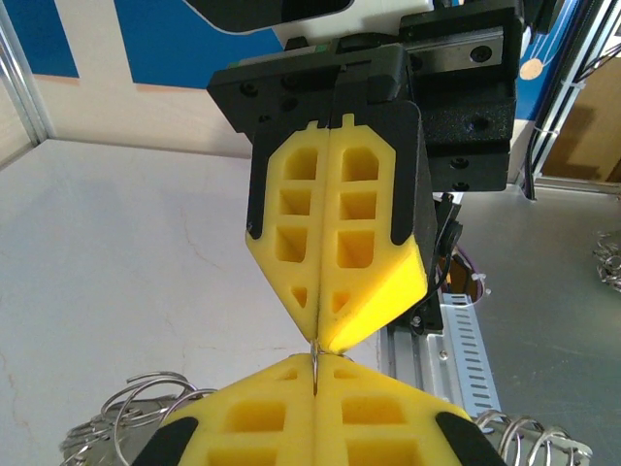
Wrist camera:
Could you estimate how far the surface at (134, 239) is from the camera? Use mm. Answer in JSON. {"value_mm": 585}
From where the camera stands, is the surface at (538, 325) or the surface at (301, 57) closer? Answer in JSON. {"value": "surface at (301, 57)"}
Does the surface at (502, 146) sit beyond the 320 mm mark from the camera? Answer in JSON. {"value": false}
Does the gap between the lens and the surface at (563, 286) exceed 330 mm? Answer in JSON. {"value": true}
